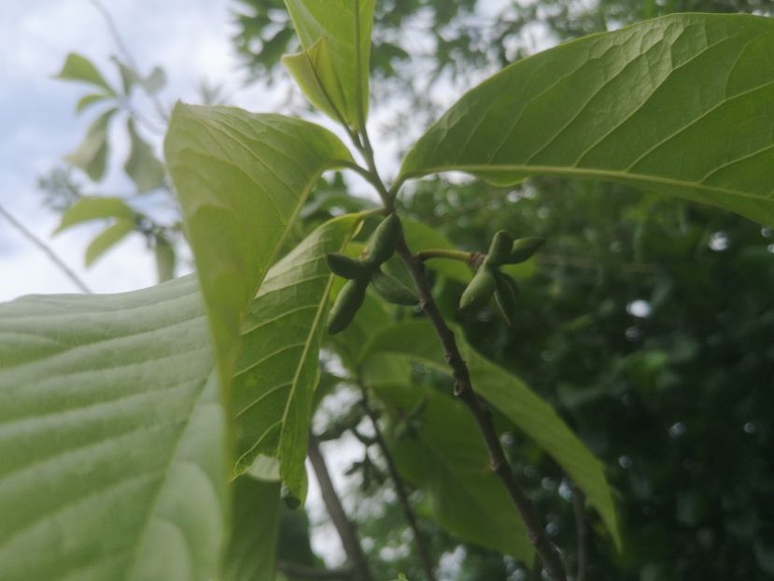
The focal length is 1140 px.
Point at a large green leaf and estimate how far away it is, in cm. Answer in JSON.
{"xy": [240, 201], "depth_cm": 37.5}
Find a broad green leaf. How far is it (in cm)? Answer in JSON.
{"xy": [286, 355], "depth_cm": 46.2}
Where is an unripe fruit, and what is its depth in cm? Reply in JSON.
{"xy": [346, 304], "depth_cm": 43.7}
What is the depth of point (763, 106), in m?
0.434
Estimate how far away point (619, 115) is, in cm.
44.7
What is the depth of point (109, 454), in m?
0.305
